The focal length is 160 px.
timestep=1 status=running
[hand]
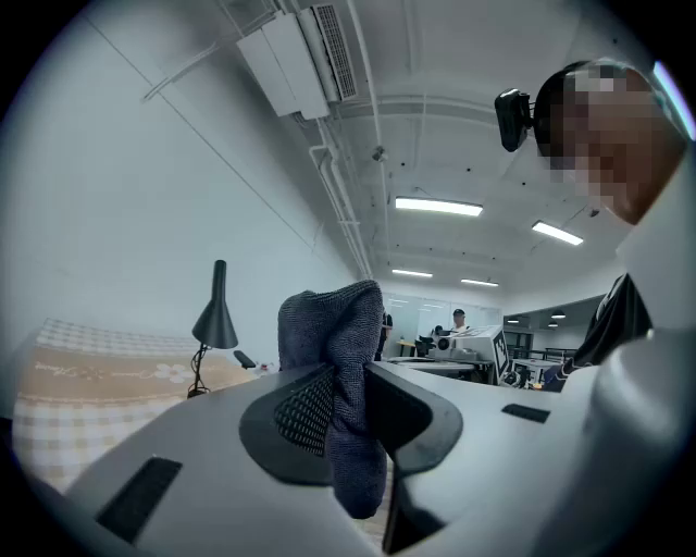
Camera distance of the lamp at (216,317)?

1.3 feet.

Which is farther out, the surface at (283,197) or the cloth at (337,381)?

The surface at (283,197) sits farther back.

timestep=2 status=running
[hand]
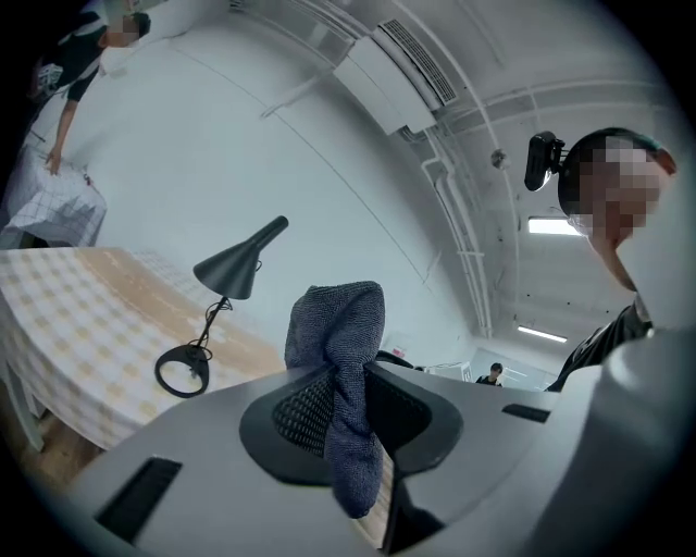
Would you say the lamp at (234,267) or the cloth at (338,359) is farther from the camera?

The more distant is the lamp.

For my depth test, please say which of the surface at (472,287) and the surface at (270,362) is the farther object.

The farther one is the surface at (472,287).

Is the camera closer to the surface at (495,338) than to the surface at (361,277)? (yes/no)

No.

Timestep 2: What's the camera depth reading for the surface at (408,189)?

Somewhere near 6.1 feet.

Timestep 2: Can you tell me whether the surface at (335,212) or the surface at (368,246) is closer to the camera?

The surface at (335,212) sits closer.

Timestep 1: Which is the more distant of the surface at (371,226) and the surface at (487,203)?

The surface at (371,226) is the more distant one.

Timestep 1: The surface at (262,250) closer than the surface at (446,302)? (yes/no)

Yes.

